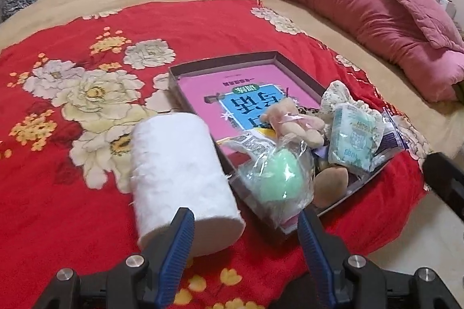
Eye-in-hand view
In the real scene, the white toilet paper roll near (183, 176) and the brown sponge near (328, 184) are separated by 15.4 cm, point to point.
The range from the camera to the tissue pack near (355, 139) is 26.2 cm.
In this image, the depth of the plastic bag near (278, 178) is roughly 21.8 cm.
